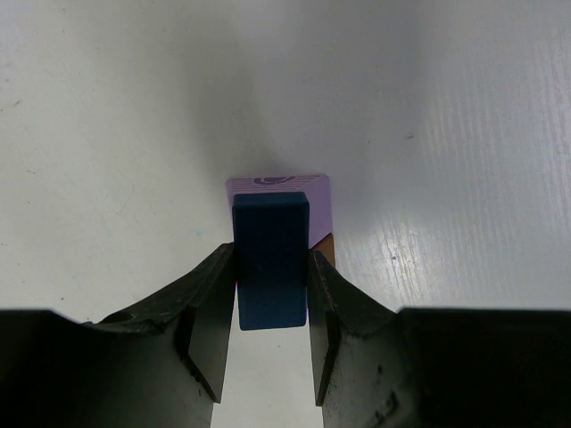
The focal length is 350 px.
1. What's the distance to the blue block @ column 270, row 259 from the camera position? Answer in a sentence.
Looking through the camera, the blue block @ column 270, row 259 is about 5 inches away.
